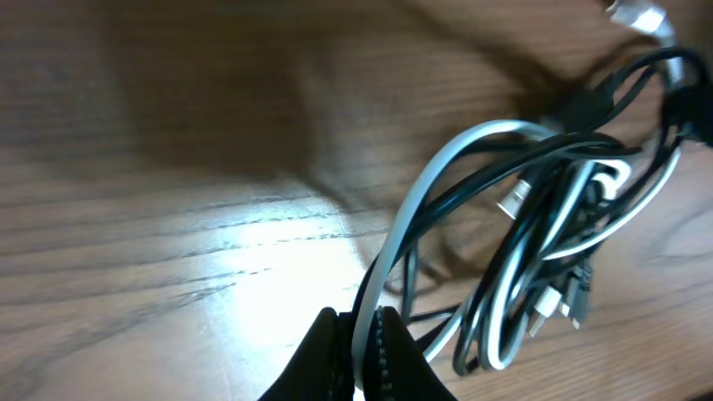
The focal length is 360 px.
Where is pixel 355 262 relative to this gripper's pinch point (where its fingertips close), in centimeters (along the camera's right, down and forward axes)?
(0.0, -1.0, 4.8)

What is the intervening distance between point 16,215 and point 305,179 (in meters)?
0.085

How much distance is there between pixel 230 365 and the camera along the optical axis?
0.469 ft

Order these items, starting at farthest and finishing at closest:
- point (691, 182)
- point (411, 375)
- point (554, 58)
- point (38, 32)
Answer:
point (691, 182), point (554, 58), point (38, 32), point (411, 375)

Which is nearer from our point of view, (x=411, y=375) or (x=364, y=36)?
(x=411, y=375)

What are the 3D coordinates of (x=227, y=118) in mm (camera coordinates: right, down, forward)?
(-41, -26, 112)

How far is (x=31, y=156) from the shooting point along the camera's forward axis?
0.101 metres

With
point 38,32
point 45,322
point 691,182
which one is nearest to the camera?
point 38,32

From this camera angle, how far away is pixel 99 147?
0.344 ft

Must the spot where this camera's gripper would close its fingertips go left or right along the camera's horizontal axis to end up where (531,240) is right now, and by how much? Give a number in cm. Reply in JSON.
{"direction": "right", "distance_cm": 6.5}

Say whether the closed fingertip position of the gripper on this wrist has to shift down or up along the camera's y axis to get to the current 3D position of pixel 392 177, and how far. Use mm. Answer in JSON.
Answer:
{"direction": "up", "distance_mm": 42}

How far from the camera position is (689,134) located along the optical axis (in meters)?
0.152

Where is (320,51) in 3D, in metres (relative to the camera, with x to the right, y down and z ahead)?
(-0.012, -0.047, 0.113)

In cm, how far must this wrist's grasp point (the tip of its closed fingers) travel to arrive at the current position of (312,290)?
5.0

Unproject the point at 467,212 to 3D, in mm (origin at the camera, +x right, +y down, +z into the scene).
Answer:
(45, 5, 150)

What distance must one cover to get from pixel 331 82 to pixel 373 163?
0.032 metres

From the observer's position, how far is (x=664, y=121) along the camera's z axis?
0.163 metres

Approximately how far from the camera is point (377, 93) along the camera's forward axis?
0.123 metres

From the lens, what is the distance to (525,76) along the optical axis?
0.448ft

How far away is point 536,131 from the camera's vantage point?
0.465 feet

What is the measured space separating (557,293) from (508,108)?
87 mm

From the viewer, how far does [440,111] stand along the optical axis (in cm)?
13.2

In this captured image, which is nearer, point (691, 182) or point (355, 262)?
point (355, 262)

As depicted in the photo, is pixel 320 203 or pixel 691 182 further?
pixel 691 182

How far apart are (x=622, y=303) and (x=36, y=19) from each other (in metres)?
0.277

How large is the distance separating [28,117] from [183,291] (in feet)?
0.223

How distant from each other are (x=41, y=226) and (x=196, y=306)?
0.173 feet
